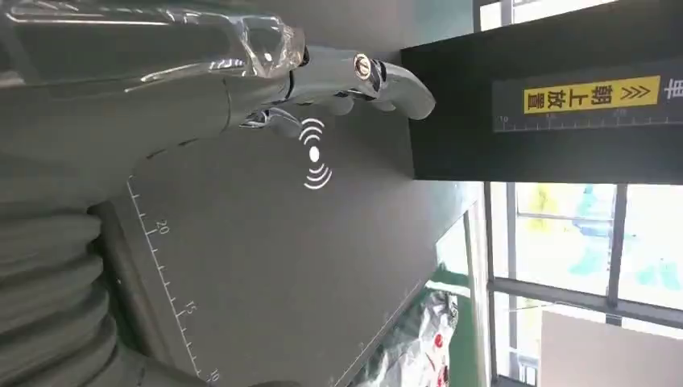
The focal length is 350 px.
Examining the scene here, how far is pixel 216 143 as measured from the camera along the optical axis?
224 millimetres

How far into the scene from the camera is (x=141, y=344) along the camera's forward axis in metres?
0.195

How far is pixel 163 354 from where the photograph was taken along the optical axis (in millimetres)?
199
